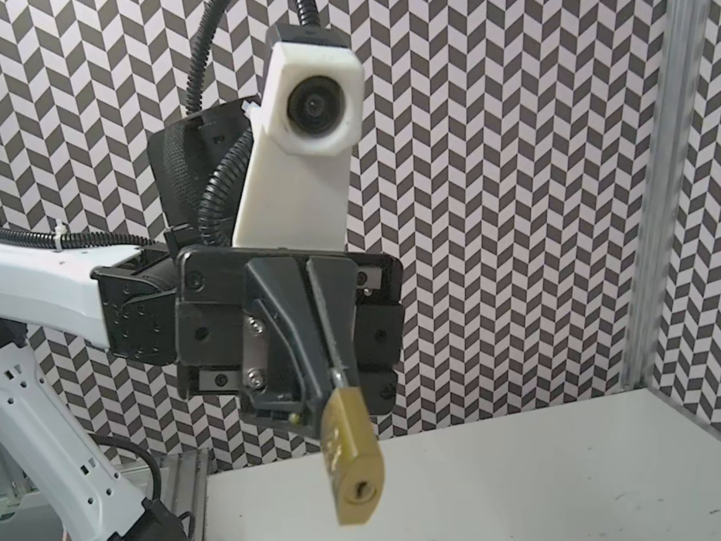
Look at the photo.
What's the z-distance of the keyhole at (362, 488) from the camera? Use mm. About 128 millimeters.
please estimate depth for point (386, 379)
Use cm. About 23.9 centimeters.
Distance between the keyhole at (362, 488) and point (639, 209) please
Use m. About 0.858 meters.
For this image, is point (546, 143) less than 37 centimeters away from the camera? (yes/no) No.
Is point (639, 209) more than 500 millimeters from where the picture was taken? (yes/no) Yes.
